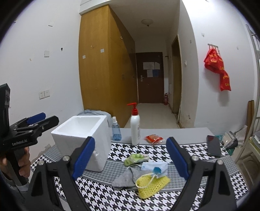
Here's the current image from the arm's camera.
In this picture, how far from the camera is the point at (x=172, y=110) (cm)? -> Depth: 286.5 cm.
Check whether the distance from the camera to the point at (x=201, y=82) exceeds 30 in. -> yes
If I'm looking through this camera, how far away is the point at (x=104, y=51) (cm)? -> I'd say 129.1 cm.
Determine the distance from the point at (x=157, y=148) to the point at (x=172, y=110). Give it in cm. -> ~271.5 cm
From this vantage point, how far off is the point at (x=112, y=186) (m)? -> Approximately 0.230 m.
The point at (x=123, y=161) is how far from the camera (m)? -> Around 0.356 m.
